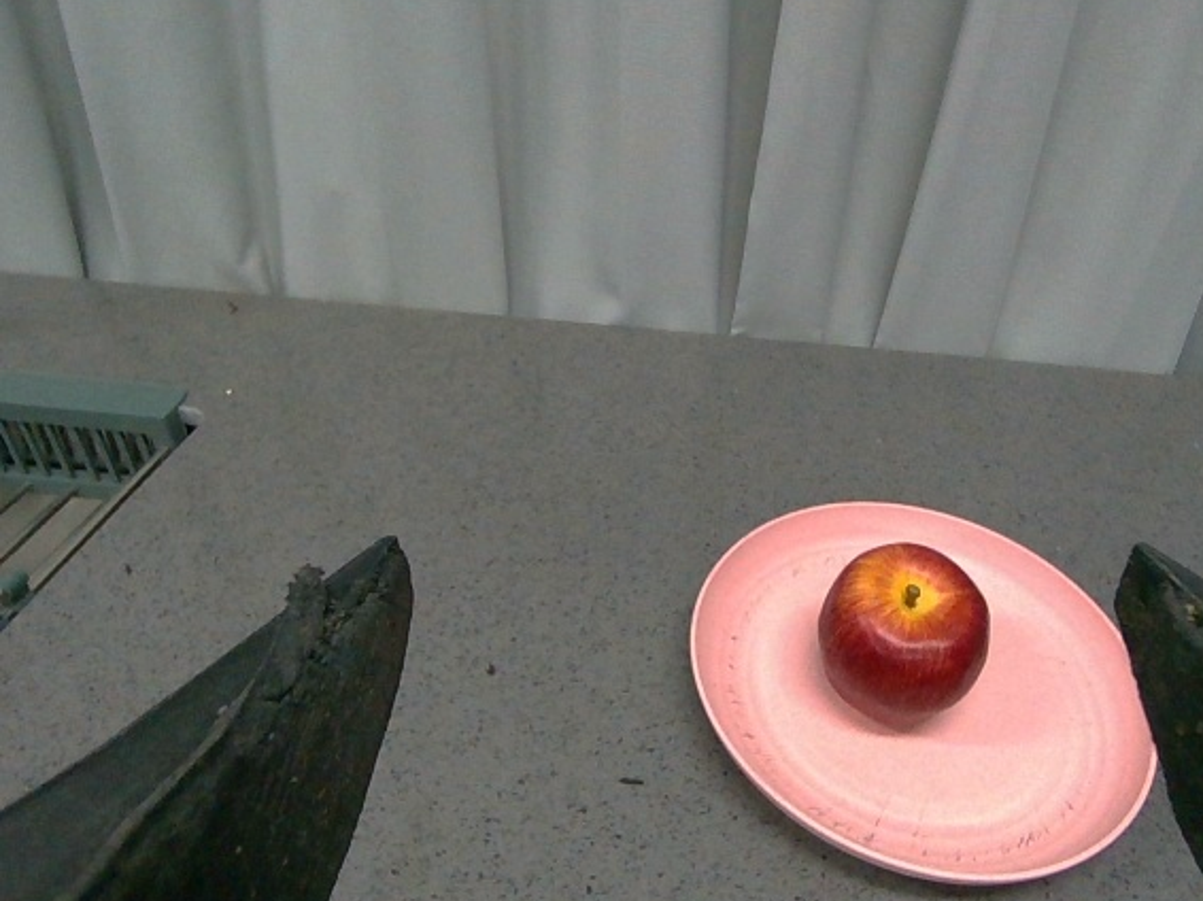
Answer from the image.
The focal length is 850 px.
one word, left or right: which side of the apple is the grey-green slatted fixture on in the picture?
Left
to bring the plate at x=1017, y=783 to the grey-green slatted fixture, closer to camera or farther from camera?
Farther
Hey, can you tell me if the apple is wider than 5.9 inches?
No
which way does the plate at x=1017, y=783 need to move to get to the grey-green slatted fixture? left or right?
Left
The apple is fixed in place. Closer to the camera or farther from it: which way does the grey-green slatted fixture have to go to reach it?
Closer
For reaching the apple, does the grey-green slatted fixture go up or down in the picture?
Down
Direction in the image for moving the plate at x=1017, y=783 to the apple? Answer up or down.
Up
